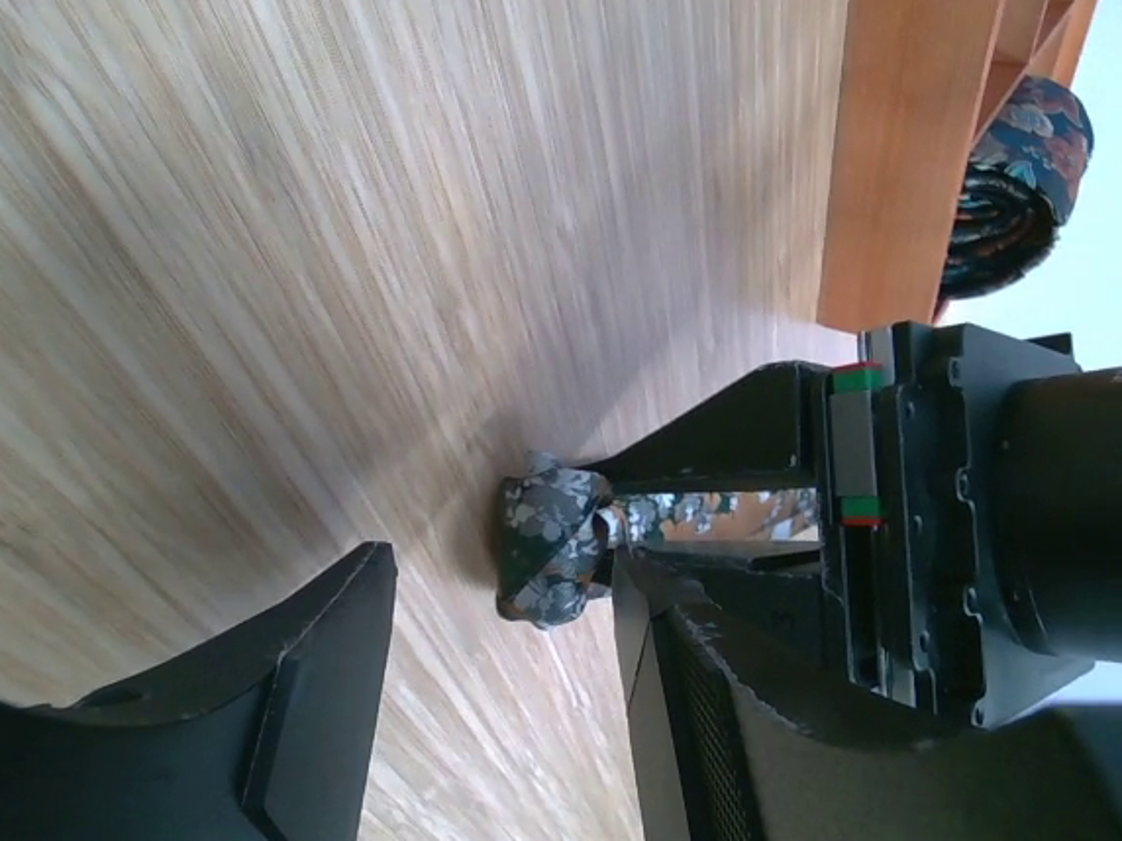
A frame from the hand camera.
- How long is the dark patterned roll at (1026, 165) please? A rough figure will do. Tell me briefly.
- The actual length of the dark patterned roll at (1026, 165) is close to 9 centimetres.
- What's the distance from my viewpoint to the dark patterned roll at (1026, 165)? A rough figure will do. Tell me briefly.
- The dark patterned roll at (1026, 165) appears at a camera distance of 29 centimetres.
